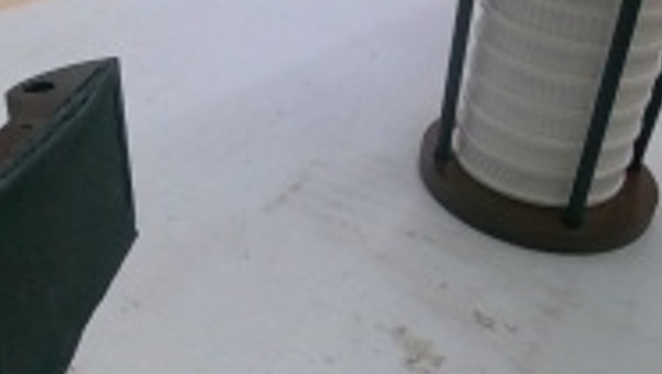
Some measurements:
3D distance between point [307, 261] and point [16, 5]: 291 mm
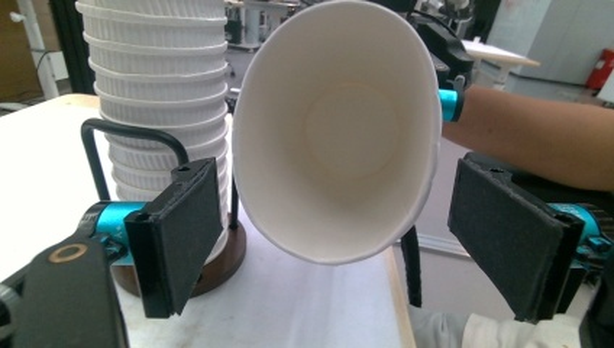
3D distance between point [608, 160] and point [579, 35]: 4669 mm
